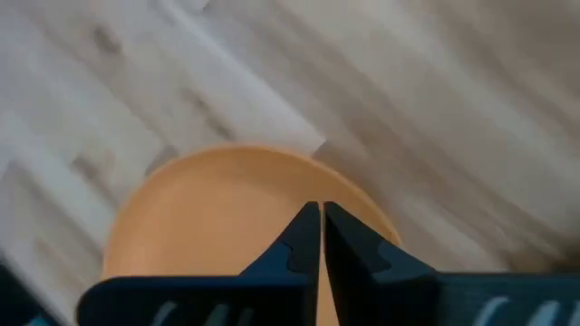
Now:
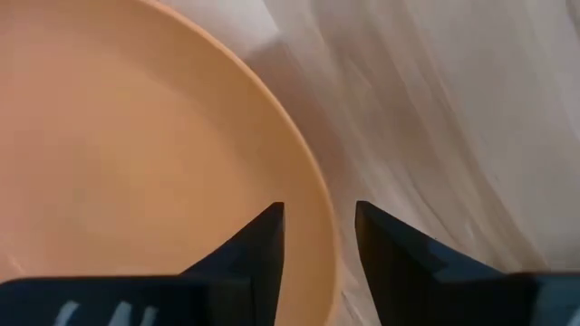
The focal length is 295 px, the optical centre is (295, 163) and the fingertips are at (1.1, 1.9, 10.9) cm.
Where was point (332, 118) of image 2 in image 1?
[373, 178]
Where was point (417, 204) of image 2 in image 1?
[452, 220]
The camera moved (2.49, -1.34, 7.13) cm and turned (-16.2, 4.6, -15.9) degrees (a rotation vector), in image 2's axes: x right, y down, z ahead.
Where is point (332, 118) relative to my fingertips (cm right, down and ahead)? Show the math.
In image 1: (373, 178)
Lens distortion: small
Without the rotation = (373, 178) rotated by (16.2, -4.6, 15.9) degrees = (354, 113)
Disparity in x = 354 - 332 = 22 px
Pixels from centre = 354 - 295 = 59 px
Depth = (focal length * move right - pixels from centre * move ahead) / disparity = (295 * 2.49 - 59 * 7.13) / 22 = (734.55 - 420.67) / 22 = 313.88 / 22 = 14.3 cm
Right of the camera = (x - centre x) * depth / focal length = (332 - 295) * 14.3 / 295 = 1.8 cm
Down from the camera = (y - centre y) * depth / focal length = (118 - 163) * 14.3 / 295 = -2.2 cm
Offset = (right, down, depth) - fingertips = (1.8, -2.2, 14.3) - (1.1, 1.9, 10.9) = (0.7, -4.1, 3.4) cm
If I closed now, would that point be between the fingertips? no
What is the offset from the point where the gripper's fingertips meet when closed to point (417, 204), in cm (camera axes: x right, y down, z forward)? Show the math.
In image 1: (452, 220)
Lens distortion: small
Without the rotation = (452, 220) rotated by (16.2, -4.6, 15.9) degrees = (410, 171)
Disparity in y = 171 - 204 = -33 px
Pixels from centre = 171 - 163 = 8 px
Depth = (focal length * move down - pixels from centre * move ahead) / disparity = (295 * (-1.34) - 8 * 7.13) / (-33) = (-395.3 - 57.04) / (-33) = -452.34 / (-33) = 13.7 cm
Right of the camera = (x - centre x) * depth / focal length = (417 - 295) * 13.7 / 295 = 5.7 cm
Down from the camera = (y - centre y) * depth / focal length = (204 - 163) * 13.7 / 295 = 1.9 cm
Offset = (right, down, depth) - fingertips = (5.7, 1.9, 13.7) - (1.1, 1.9, 10.9) = (4.6, 0.0, 2.8) cm
If I closed now, would that point be between the fingertips? no
